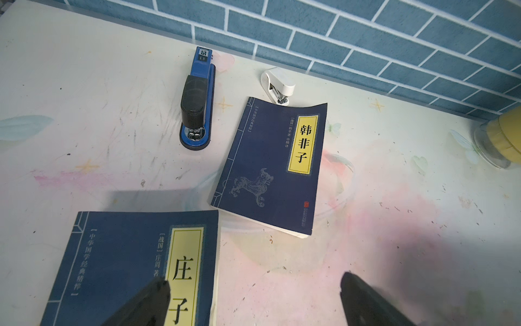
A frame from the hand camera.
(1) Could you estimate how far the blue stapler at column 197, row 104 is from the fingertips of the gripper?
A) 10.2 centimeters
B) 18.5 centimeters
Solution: B
